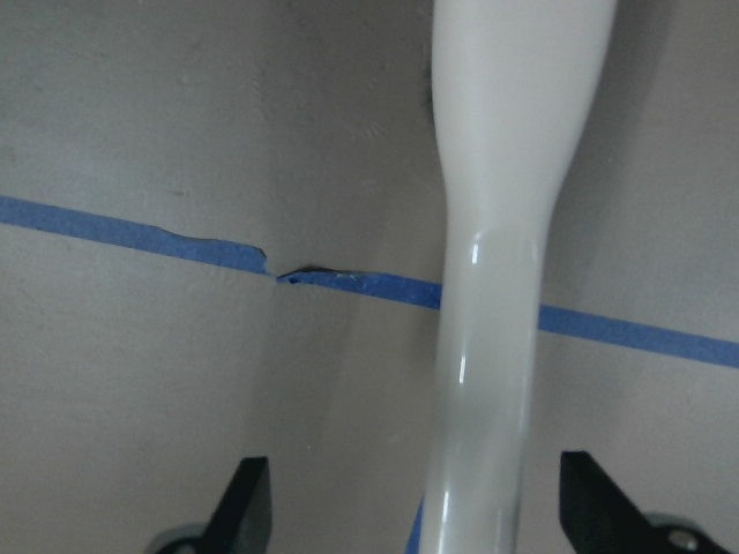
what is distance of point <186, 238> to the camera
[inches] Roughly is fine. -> 7 inches.
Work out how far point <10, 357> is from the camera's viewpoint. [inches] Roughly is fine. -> 8 inches.
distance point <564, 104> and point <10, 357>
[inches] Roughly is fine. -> 8 inches.
